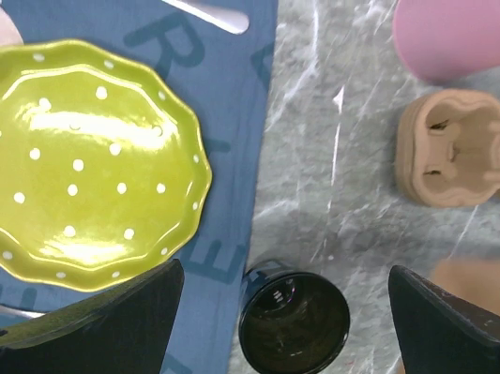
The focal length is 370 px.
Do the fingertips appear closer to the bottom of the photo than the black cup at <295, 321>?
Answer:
no
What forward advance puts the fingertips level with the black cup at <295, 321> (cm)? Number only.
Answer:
7.8
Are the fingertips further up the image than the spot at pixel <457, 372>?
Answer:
yes
